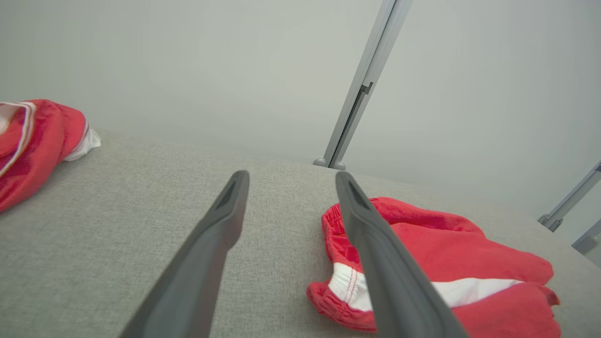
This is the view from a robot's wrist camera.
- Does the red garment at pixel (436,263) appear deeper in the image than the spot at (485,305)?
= Yes
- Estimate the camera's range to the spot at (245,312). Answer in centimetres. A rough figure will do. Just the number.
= 17
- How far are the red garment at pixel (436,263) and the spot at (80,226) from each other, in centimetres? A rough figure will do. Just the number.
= 34
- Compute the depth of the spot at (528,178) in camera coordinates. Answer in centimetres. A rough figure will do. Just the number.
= 86
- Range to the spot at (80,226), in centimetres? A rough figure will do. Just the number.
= 20
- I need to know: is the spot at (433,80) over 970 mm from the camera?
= No
